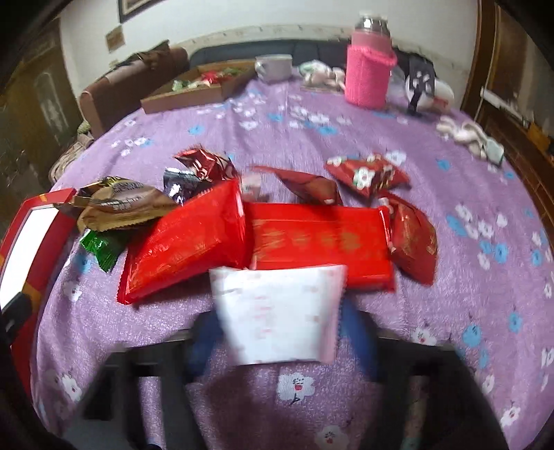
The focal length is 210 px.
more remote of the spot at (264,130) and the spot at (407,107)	spot at (407,107)
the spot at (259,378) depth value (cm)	10
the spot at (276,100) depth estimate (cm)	30
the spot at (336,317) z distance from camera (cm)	10
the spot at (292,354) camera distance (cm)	9
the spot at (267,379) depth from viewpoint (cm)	10
